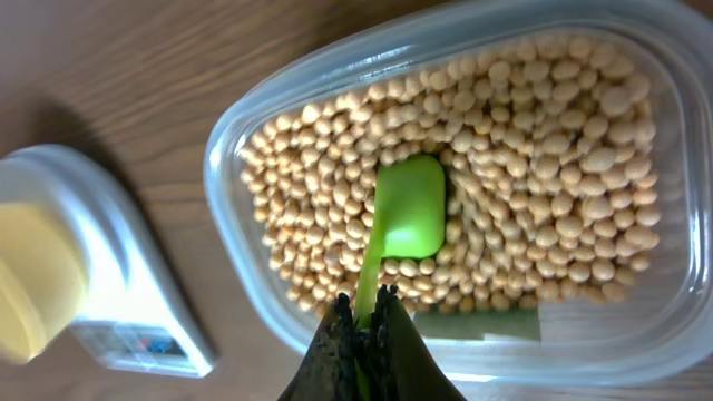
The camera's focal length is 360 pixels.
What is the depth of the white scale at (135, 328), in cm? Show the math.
Physical size ≈ 21.9 cm
Edge pixels: (36, 146), (162, 373)
Apparent size = √((162 - 36)² + (373 - 146)²) = 260 px
Distance = focal length × physical size / apparent size = 360 × 21.9 / 260 = 30.3 cm
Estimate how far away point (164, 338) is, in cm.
29.9
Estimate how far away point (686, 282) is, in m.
0.10
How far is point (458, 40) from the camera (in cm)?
9.8
